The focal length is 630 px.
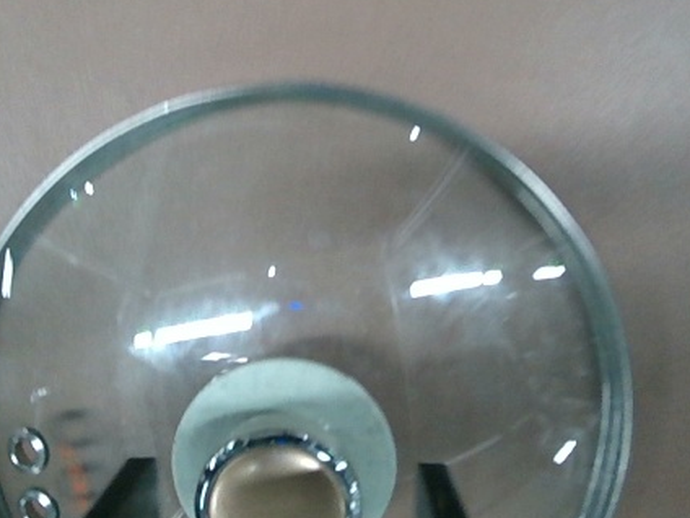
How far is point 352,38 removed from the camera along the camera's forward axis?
21.7 cm

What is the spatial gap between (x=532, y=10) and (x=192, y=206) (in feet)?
0.444

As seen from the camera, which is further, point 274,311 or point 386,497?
point 274,311

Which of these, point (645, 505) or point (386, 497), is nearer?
point (386, 497)

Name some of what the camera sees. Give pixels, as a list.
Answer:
- round glass lid (290, 284)

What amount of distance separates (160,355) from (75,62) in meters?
0.106

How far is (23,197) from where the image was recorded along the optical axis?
0.218 metres

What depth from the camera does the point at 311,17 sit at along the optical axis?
0.216 meters

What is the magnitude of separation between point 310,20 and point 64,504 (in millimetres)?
198

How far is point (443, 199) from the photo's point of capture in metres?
0.225

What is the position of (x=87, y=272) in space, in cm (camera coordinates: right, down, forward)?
(-9.2, 0.5, 22.2)

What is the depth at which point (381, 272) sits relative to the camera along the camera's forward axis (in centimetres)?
22.7

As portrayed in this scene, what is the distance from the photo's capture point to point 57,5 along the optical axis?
0.212 metres

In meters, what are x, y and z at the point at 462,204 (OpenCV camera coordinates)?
(0.042, -0.019, 0.225)

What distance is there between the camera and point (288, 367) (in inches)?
7.35

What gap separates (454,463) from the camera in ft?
0.776

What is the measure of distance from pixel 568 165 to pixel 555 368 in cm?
7.4
